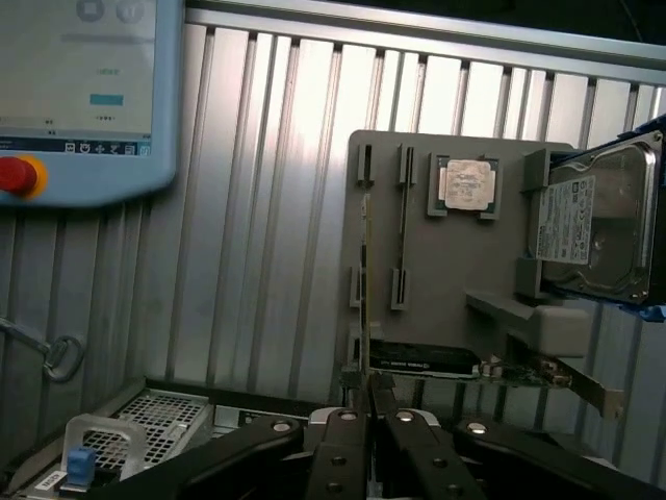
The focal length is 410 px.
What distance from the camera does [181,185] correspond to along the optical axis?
15.04 inches

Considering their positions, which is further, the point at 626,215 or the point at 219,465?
the point at 626,215

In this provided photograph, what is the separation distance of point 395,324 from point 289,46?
276 mm

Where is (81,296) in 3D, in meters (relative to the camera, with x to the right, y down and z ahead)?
(-0.237, 0.039, 0.385)

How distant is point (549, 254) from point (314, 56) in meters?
0.271

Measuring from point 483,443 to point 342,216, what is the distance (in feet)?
0.979

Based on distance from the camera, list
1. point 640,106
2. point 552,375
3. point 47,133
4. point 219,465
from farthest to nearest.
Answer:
point 640,106 → point 47,133 → point 552,375 → point 219,465

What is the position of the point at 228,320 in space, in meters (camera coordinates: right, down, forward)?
(-0.097, 0.061, 0.385)

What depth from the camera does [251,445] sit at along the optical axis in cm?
9.0

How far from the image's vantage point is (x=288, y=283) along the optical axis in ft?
1.256

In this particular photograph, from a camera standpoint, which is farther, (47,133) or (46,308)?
(46,308)

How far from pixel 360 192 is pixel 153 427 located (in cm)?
26.1

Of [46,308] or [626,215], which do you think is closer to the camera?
[626,215]

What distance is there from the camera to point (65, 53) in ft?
1.150

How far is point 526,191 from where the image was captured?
36.9 centimetres

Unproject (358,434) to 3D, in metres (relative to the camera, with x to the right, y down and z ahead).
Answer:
(0.006, 0.043, 0.098)

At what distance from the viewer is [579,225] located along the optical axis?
29.3 centimetres

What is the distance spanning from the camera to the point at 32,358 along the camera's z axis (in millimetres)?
386

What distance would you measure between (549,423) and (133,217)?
1.447 feet

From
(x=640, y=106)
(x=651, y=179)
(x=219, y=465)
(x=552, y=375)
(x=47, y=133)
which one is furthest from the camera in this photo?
(x=640, y=106)

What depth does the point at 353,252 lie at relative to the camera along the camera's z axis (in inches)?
14.85

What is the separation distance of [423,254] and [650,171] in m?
0.181

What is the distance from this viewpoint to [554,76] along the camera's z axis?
38.0 centimetres
